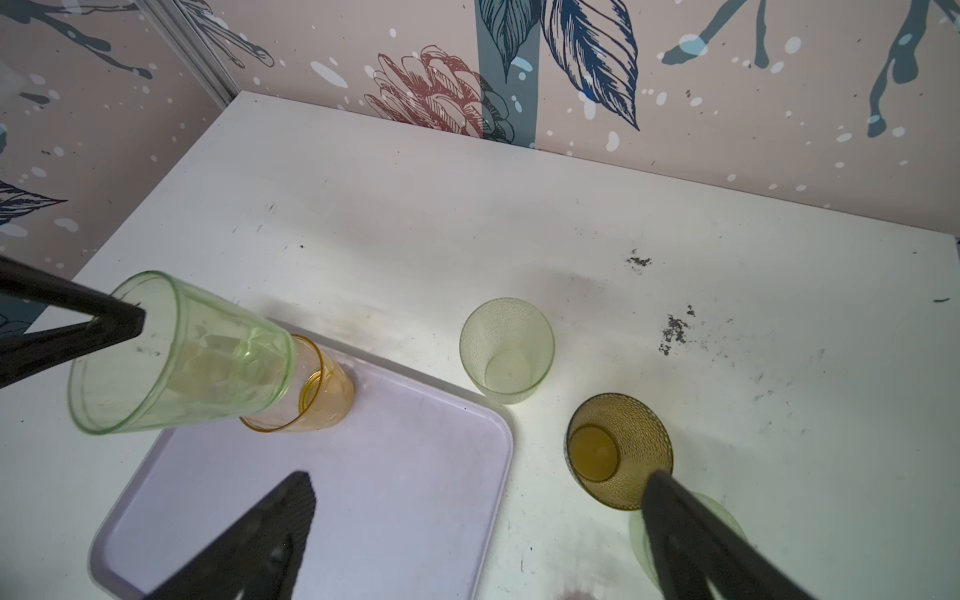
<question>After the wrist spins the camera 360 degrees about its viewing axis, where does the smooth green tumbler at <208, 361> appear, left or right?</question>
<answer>left</answer>
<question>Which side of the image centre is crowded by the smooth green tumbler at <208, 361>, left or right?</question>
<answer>left</answer>
